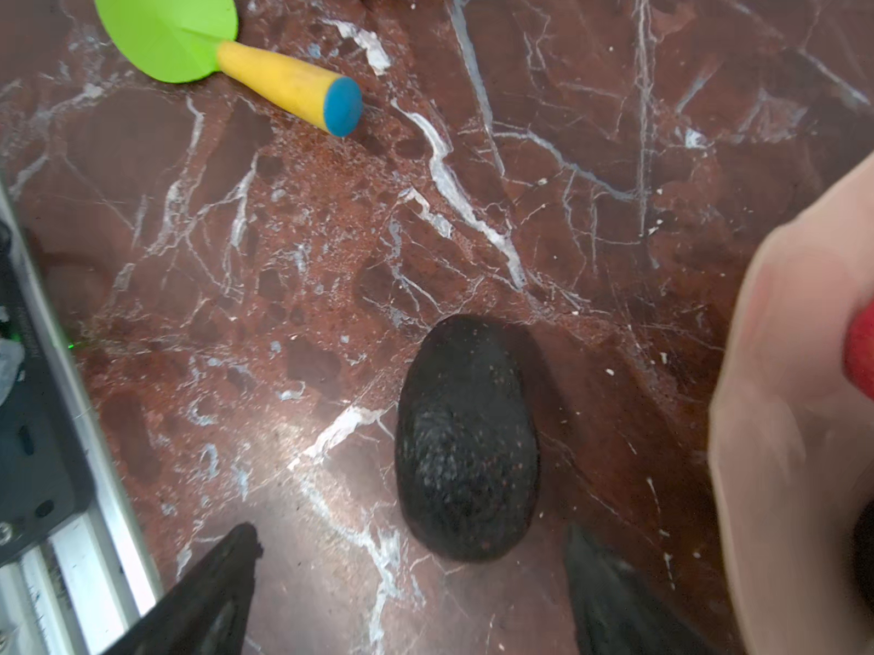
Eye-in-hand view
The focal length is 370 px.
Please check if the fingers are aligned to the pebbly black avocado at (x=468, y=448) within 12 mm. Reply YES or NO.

NO

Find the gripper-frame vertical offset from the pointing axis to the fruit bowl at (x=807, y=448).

down 25 mm

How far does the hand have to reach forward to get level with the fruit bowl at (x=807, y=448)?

55 mm

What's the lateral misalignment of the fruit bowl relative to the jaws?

right 172 mm

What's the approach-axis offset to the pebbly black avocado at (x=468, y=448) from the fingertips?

33 mm

